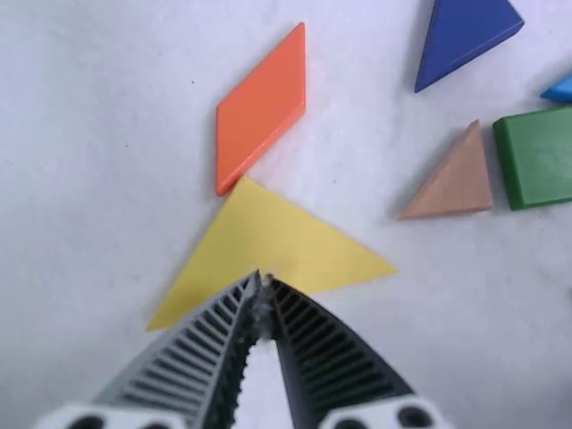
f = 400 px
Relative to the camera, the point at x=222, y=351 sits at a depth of 93 mm.
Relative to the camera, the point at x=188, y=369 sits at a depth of 88 mm.
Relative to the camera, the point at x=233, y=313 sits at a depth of 110 mm.
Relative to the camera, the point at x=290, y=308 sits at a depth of 112 mm.
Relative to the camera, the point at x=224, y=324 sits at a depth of 103 mm.
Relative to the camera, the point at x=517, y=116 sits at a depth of 144 mm.
